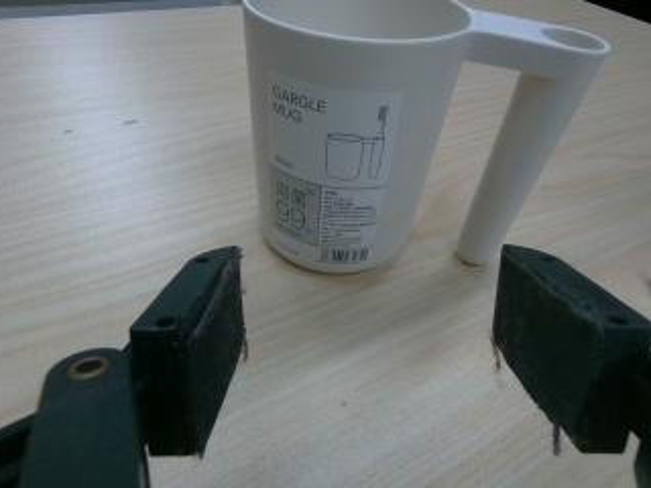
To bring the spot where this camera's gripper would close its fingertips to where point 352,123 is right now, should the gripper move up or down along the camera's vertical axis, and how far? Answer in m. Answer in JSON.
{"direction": "up", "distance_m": 0.045}

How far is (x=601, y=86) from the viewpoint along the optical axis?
0.377m

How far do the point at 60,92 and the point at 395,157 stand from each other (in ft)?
0.844

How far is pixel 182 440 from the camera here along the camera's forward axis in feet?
0.236

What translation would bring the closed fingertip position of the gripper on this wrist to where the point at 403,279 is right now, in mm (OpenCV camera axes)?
(21, 8, 76)

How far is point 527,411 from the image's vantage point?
0.481ft

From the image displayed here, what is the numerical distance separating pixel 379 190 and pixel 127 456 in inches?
4.72

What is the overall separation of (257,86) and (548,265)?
4.10 inches

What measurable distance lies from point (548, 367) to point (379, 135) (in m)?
0.085

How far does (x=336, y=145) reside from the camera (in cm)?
14.1

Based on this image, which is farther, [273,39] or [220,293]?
[273,39]

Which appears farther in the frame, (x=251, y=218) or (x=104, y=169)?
(x=104, y=169)

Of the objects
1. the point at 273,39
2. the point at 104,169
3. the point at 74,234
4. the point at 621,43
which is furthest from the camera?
the point at 621,43

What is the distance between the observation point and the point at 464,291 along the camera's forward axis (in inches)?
7.32

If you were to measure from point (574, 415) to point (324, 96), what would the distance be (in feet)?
0.335

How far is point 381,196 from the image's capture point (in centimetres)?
15.7

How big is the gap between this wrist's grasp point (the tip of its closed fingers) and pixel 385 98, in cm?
5.3

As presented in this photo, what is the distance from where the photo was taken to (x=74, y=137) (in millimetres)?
254

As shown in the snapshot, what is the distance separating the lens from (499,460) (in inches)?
5.27

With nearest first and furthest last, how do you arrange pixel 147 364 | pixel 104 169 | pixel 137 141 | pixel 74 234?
pixel 147 364, pixel 74 234, pixel 104 169, pixel 137 141

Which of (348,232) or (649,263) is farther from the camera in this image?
(649,263)

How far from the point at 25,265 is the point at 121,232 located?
1.48 inches

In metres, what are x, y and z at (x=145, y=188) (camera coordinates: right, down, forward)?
(-0.090, -0.028, 0.223)

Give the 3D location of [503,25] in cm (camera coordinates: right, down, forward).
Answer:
(5.5, -6.8, 13.5)

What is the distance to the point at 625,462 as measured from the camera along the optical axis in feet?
0.415

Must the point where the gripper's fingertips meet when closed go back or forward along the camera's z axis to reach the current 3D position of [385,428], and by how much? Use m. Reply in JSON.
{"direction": "forward", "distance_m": 0.026}

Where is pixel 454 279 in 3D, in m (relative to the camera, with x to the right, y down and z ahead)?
(0.056, 0.015, 0.191)
